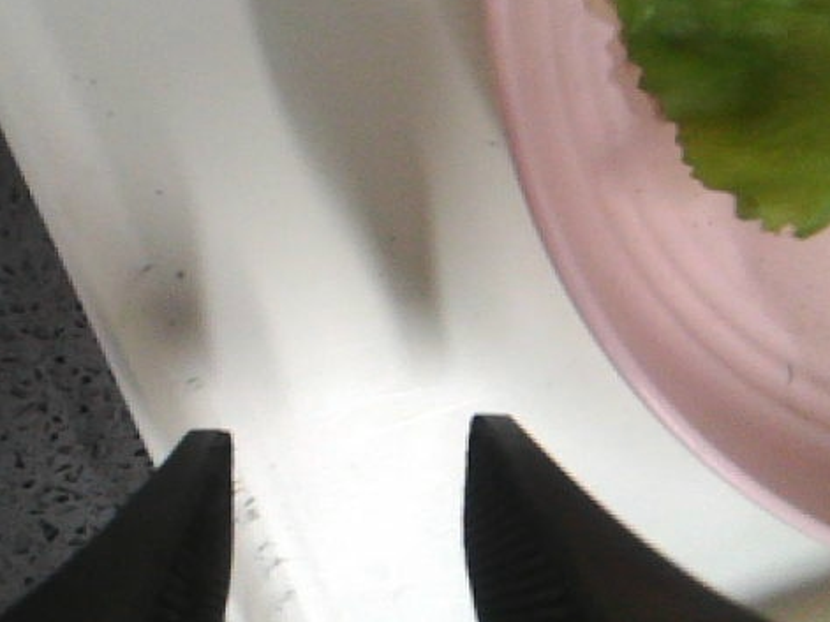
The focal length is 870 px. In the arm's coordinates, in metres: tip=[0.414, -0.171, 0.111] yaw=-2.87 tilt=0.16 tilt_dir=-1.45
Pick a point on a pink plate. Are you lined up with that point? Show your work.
Pink plate: at (778, 349)
Going straight down, the gripper lands at: (337, 366)
Error right in the image ≈ 0.077 m
Error up in the image ≈ 0.008 m
Image right, in the arm's axes = (cos(yaw), sin(yaw)) = (cos(-2.87), sin(-2.87)) = (-0.963, -0.268)
Image up, in the arm's axes = (-sin(yaw), cos(yaw)) = (0.268, -0.963)
Move = error right × image right + error up × image up = 0.077 × (-0.963, -0.268) + 0.008 × (0.268, -0.963) = (-0.072, -0.028) m
Target = tip + move = (0.414, -0.171) + (-0.072, -0.028) = (0.342, -0.199) m
Length of the move = √((-0.072)² + (-0.028)²) = 0.077 m
Lined up (within 0.02 m)? 0.077 ≥ 0.02, so no
